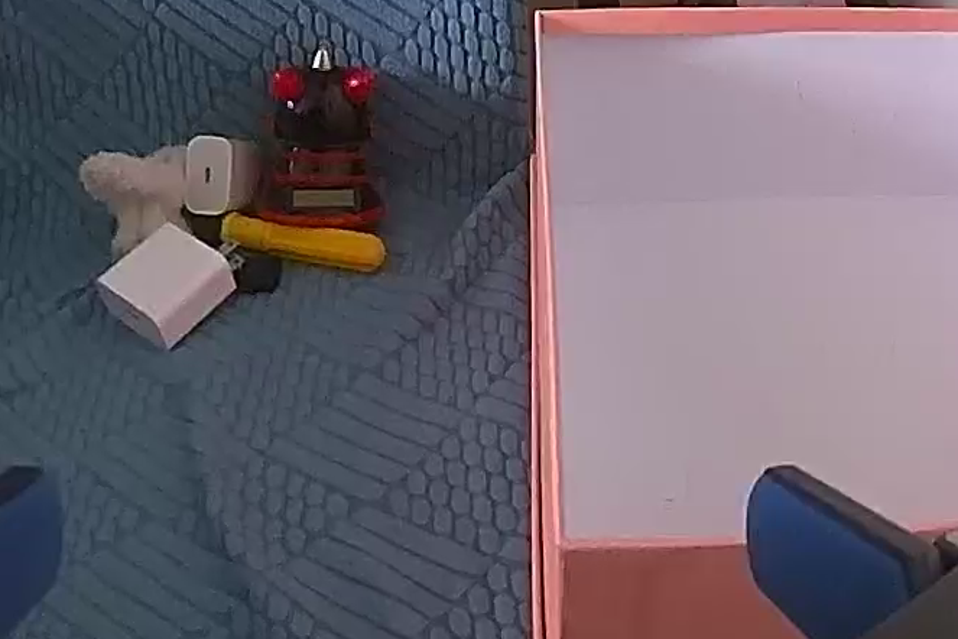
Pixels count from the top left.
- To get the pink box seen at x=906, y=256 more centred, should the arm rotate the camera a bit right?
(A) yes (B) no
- (A) yes
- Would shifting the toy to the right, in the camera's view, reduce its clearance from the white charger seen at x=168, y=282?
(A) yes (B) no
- (B) no
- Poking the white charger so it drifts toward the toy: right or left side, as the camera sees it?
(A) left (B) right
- (A) left
